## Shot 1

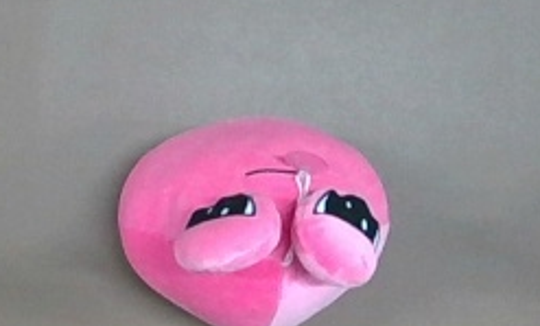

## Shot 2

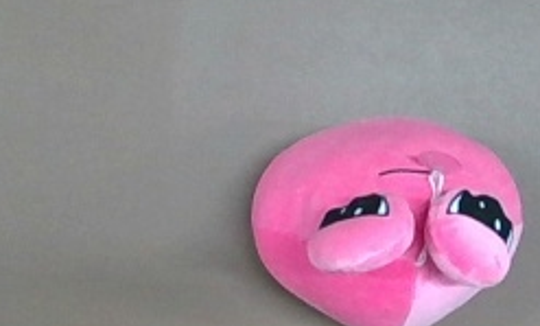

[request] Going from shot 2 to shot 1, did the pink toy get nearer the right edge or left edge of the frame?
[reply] left edge
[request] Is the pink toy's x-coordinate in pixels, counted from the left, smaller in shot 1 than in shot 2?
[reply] yes
